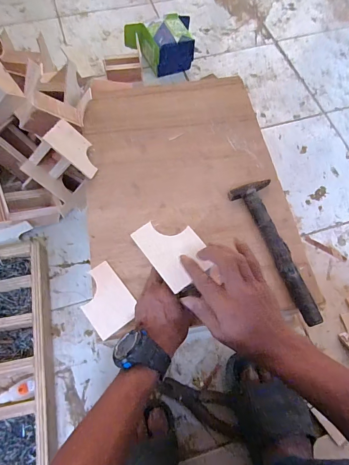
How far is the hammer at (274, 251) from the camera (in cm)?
50.8
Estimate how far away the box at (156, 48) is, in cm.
87.9
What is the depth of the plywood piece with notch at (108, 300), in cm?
48.3
